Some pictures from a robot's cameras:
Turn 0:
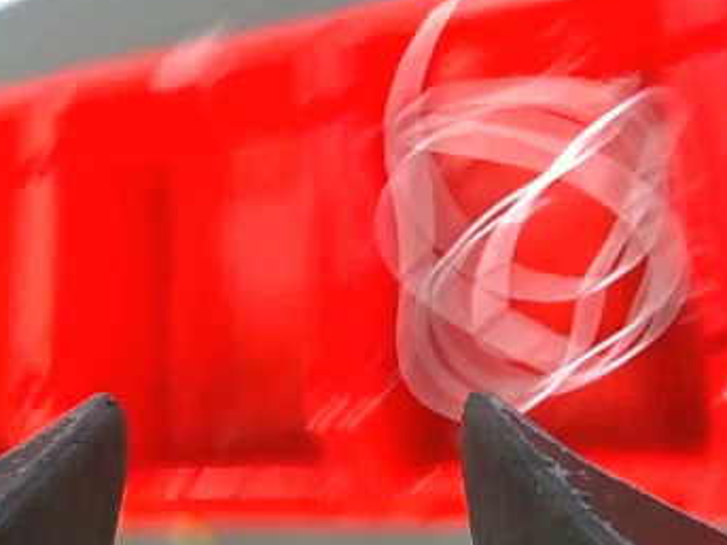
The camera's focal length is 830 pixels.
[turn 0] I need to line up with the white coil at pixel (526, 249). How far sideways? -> 89 mm to the right
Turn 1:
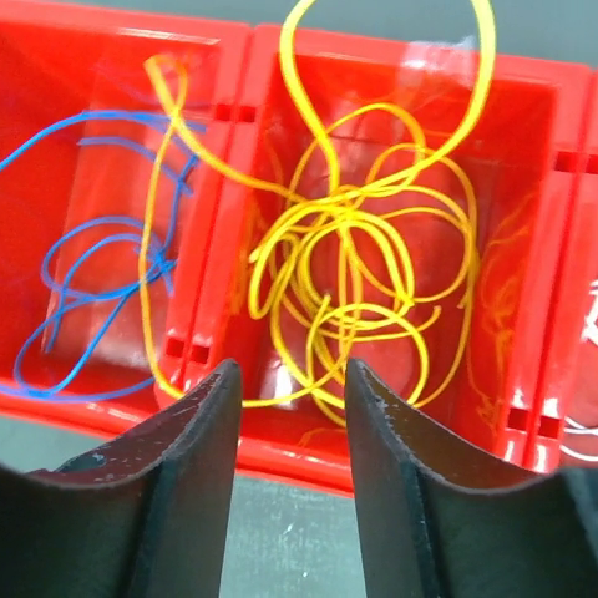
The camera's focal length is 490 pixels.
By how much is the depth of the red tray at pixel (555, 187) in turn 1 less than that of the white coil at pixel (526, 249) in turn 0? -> 168 mm
